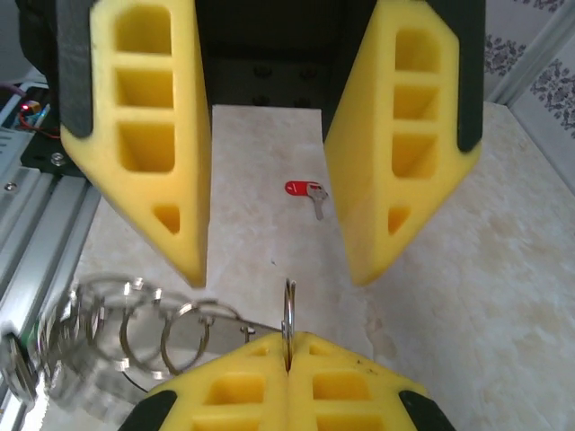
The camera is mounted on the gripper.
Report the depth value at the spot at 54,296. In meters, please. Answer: 0.285 m
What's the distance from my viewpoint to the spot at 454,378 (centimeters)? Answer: 32.9 cm
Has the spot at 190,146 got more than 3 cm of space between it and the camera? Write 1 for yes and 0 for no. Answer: 1
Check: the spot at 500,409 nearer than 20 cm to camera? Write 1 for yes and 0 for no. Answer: 0
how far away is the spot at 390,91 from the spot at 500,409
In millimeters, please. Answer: 362 mm
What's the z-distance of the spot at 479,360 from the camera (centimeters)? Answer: 34.8 cm
